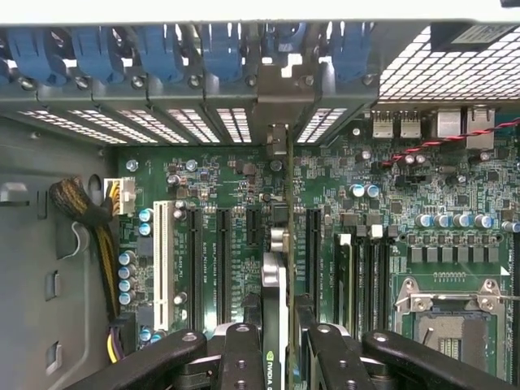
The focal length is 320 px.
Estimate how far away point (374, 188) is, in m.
0.22
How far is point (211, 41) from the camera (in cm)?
9.8
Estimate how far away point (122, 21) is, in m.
0.07
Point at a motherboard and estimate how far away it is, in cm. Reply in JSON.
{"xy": [405, 244], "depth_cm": 22.0}
